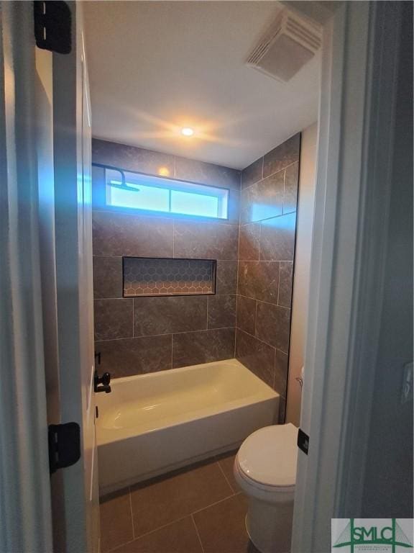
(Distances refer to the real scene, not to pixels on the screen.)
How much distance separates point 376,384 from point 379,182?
538 mm

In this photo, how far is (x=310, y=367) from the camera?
0.61 metres

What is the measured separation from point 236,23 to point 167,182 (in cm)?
132

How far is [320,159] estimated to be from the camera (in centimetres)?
58

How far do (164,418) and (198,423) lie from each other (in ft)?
0.79

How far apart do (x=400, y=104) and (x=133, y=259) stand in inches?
75.7

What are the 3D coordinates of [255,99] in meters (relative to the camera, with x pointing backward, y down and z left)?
(-1.28, -1.09, -0.30)

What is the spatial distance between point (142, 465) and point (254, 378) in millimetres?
1154

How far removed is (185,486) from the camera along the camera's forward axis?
1.38m

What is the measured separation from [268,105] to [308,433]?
5.61 ft

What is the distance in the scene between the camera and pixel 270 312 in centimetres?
190

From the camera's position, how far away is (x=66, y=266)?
42cm

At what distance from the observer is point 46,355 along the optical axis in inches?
16.9

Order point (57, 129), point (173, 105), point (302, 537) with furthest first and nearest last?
point (173, 105), point (302, 537), point (57, 129)

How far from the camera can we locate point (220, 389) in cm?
224

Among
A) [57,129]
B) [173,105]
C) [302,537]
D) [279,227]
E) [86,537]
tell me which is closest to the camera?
[57,129]

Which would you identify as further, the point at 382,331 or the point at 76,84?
the point at 382,331

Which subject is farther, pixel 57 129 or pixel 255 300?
pixel 255 300

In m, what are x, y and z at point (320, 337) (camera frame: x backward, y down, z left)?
(-0.56, 0.16, -0.31)

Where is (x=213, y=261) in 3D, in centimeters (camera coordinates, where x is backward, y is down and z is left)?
(-226, -17, -7)

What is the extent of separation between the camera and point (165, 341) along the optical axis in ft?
6.92

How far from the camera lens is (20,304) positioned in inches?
14.0
